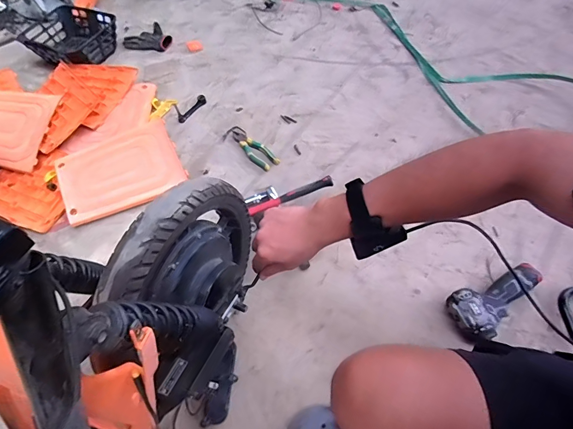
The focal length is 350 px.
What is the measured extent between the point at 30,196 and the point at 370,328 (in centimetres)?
97.7

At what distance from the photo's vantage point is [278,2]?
4.818 feet

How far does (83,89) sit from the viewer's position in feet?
3.561

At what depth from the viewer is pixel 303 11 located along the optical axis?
1417mm

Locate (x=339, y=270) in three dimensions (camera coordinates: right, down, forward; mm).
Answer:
(124, 132, 829)

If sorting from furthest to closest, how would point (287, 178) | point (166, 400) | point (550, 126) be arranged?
point (550, 126) > point (287, 178) > point (166, 400)

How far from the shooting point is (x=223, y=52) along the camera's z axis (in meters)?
1.327

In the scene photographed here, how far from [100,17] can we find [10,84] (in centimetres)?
42.2

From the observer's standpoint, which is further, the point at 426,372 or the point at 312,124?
the point at 312,124

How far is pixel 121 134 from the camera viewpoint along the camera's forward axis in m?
1.064

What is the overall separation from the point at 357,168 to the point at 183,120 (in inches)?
22.59

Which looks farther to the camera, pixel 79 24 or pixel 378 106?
pixel 79 24

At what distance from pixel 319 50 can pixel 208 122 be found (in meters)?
0.503

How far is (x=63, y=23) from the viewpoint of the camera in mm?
1381

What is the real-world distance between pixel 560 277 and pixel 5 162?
1.482m

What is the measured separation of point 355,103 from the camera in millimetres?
1117

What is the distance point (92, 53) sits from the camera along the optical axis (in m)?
1.360

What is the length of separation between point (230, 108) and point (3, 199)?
71.3cm

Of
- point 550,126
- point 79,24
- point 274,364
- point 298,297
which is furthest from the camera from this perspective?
point 79,24

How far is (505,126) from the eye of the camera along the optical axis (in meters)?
1.065

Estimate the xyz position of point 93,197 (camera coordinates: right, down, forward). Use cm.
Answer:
(-52.1, -4.5, 93.5)

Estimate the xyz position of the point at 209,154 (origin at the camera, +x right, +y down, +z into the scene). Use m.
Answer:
(-0.230, -0.179, 1.043)

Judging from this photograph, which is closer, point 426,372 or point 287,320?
point 426,372
